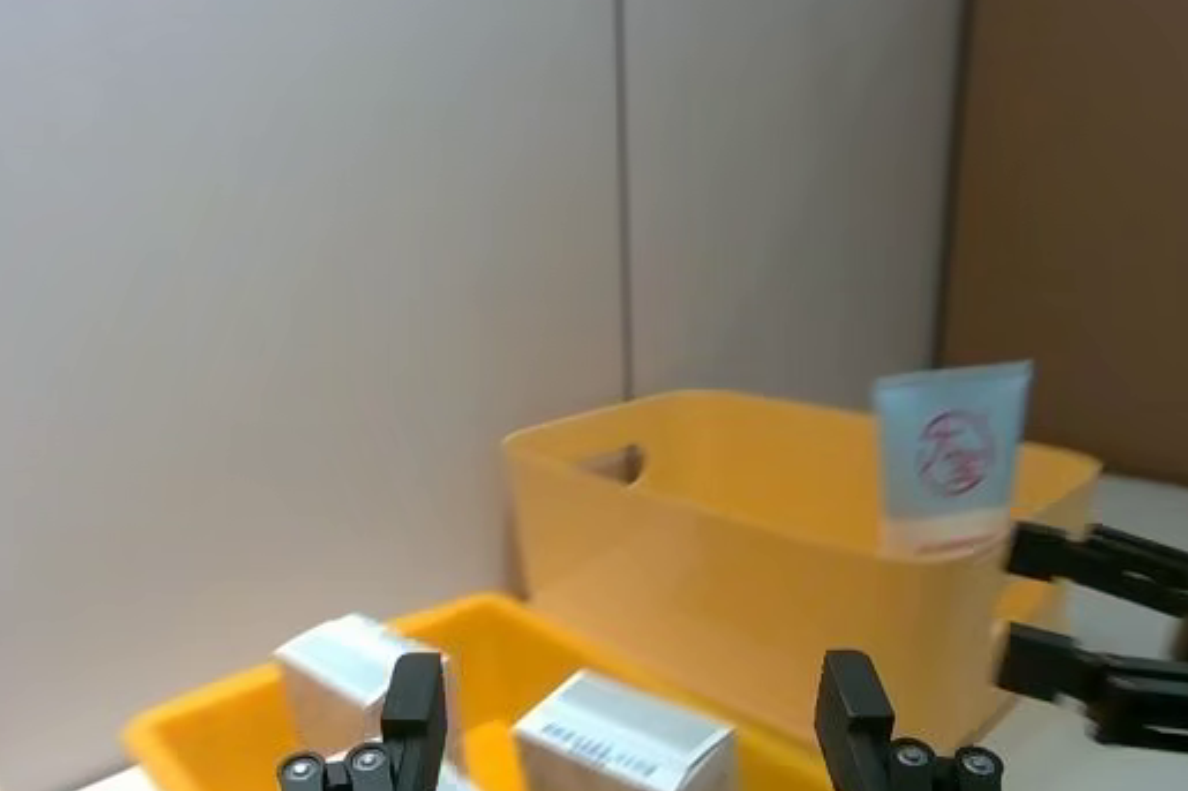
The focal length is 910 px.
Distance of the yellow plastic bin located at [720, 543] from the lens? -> 430 millimetres
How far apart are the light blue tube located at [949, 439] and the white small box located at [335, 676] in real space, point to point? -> 284 millimetres
